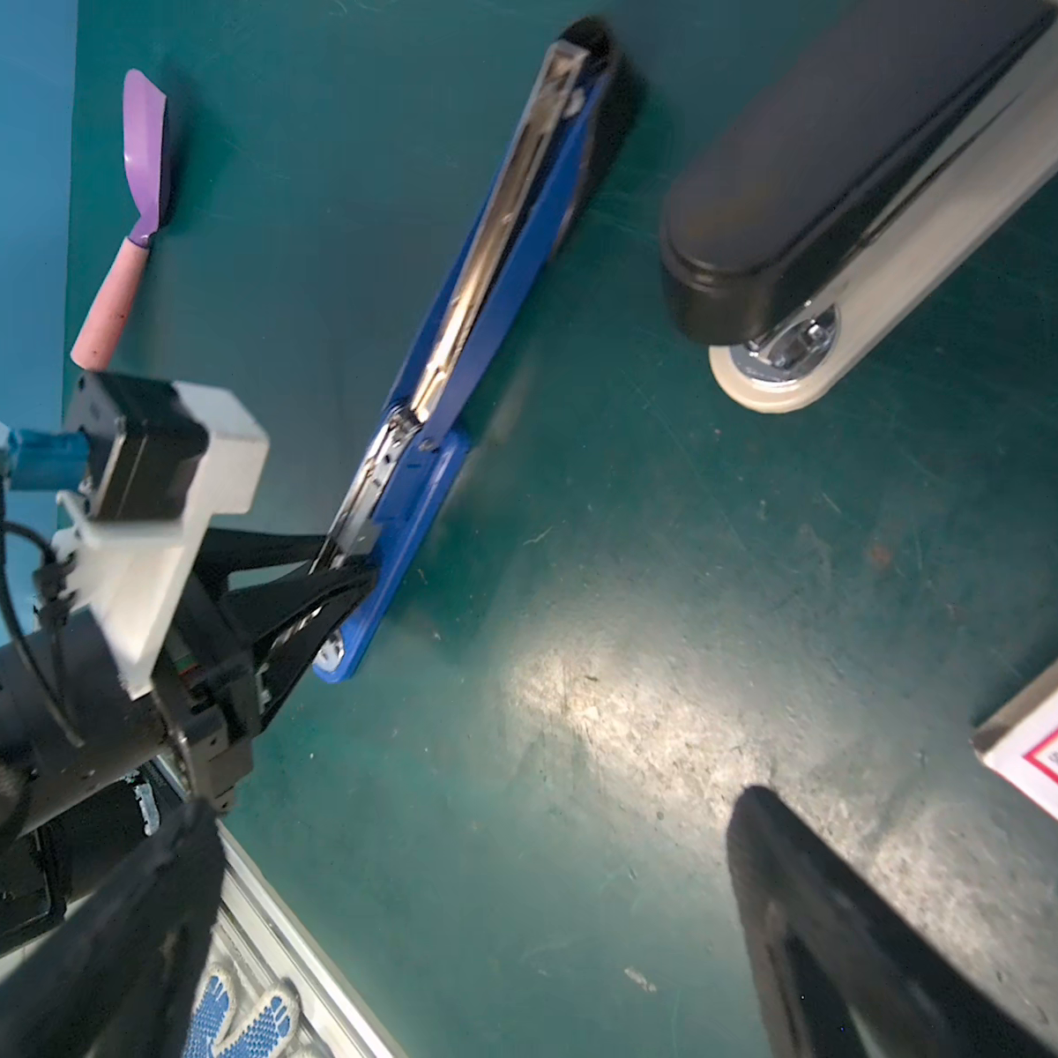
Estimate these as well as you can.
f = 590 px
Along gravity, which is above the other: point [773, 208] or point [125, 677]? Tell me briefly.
It's point [125, 677].

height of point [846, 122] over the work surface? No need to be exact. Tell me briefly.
Its height is 0.08 m.

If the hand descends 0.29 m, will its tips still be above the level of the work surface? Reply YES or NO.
NO

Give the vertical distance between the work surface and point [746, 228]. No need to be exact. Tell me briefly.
It's 0.08 m up.

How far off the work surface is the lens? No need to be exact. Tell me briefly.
The camera is at 0.20 m.

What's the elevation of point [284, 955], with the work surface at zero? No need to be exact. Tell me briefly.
It's 0.00 m up.

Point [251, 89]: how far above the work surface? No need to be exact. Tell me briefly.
Its height is 0.00 m.

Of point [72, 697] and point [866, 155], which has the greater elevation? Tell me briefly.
Point [72, 697] is higher.

